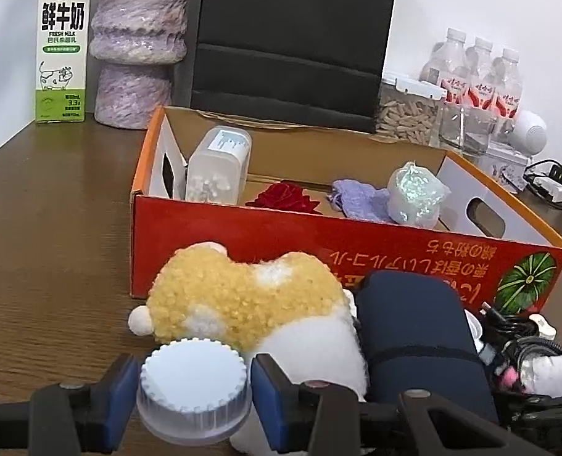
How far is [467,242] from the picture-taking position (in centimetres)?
28.8

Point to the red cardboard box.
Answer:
(342, 249)

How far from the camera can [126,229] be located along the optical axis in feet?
1.158

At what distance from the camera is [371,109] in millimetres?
628

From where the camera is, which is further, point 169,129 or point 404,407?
point 169,129

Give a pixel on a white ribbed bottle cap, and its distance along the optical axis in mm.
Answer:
(194,397), 127 mm

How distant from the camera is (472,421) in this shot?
87 millimetres

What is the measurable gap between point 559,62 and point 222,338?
88.2cm

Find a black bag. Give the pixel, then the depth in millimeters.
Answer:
(292,24), 569 millimeters

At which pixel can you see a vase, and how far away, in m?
[138,42], 0.533 m

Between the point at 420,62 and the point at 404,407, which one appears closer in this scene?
the point at 404,407

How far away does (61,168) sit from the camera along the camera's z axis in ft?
1.449

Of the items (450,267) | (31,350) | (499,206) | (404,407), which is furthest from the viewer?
(499,206)

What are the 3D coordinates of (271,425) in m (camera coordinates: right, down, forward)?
(-0.001, 0.049, 0.108)

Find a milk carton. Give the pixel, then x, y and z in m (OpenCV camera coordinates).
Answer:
(61,52), at (-0.288, -0.246, 0.543)

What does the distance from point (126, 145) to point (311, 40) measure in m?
0.279

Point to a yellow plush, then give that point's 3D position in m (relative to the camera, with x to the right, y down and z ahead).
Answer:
(243, 295), at (-0.018, 0.032, 0.216)

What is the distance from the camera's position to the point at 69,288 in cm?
26.9

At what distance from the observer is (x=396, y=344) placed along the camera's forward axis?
0.744ft

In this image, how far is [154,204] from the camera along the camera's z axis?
0.242m

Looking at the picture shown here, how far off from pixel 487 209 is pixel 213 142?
0.895 feet

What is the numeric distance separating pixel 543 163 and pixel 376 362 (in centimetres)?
80.7

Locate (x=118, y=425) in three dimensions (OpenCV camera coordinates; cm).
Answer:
(-3.8, 4.8, 9.9)
